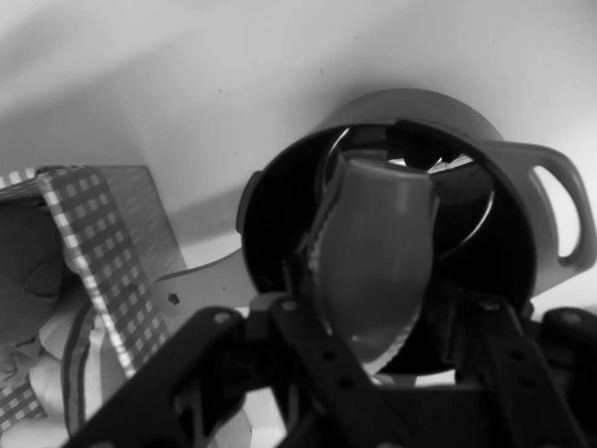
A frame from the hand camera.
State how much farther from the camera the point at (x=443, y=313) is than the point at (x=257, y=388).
2.8 centimeters
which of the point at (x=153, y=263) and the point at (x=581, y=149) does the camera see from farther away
the point at (x=153, y=263)
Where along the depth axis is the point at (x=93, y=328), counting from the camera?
23.7 centimeters
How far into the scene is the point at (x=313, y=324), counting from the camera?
11.7 centimeters
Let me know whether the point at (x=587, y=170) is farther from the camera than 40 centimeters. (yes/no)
no
